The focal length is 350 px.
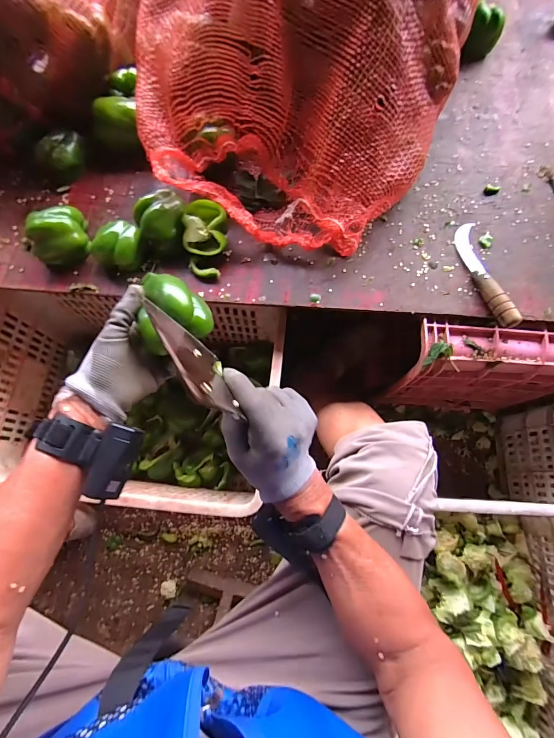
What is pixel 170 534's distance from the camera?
2.491ft

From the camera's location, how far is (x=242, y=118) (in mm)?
507

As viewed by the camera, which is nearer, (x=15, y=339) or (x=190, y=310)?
(x=190, y=310)

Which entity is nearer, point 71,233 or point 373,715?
point 373,715

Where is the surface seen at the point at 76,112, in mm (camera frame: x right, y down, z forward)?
(-328, -421, 576)

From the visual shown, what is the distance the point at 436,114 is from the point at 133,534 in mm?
954

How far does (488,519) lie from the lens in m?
0.68

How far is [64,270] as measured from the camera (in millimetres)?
548

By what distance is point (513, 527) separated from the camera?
2.156 ft

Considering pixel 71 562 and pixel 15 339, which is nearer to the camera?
pixel 15 339

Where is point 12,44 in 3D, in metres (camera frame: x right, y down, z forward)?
(-0.361, -0.443, 0.479)

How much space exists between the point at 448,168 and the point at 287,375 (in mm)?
500

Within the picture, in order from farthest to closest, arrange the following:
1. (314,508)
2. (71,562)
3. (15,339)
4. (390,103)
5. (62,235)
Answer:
(71,562)
(15,339)
(62,235)
(390,103)
(314,508)

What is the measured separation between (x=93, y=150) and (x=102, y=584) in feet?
2.78

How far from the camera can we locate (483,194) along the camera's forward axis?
0.59 m

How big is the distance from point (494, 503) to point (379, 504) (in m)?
0.24

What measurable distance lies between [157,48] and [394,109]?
0.36 metres

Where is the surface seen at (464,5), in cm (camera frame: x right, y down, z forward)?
(30.1, -58.5, 56.3)

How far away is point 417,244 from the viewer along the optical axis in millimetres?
559

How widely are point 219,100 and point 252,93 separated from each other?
0.05 meters

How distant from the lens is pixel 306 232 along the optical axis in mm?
537

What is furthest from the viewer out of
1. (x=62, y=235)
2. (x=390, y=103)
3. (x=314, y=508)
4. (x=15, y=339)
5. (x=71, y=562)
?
(x=71, y=562)

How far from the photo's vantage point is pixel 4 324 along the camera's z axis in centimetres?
64.0
